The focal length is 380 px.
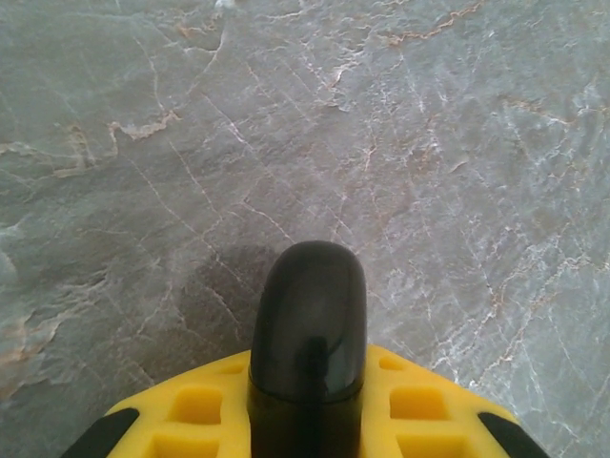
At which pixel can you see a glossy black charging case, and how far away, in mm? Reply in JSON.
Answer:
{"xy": [309, 315], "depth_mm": 64}

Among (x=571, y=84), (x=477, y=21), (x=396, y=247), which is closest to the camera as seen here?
(x=396, y=247)

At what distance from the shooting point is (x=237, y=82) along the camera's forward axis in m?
0.101

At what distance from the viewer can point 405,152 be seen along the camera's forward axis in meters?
0.127

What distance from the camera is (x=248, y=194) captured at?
0.330 ft

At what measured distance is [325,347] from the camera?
0.202 feet

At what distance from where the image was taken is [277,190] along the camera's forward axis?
0.105m

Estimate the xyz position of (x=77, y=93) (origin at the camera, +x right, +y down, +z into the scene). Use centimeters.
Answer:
(-5.0, -3.1, 8.4)

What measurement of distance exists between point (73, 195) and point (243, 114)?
1.81 inches

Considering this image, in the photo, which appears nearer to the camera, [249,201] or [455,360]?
[249,201]

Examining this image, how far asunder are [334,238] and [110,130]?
0.065 m

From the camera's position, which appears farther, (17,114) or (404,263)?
(404,263)

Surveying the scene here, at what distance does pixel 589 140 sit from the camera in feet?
0.601

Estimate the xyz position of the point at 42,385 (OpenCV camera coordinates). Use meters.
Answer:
(-0.054, 0.032, 0.077)

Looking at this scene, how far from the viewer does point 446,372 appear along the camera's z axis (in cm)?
13.0

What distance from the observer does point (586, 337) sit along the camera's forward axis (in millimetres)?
171

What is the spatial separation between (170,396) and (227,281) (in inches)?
1.39

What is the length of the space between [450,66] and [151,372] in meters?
0.142
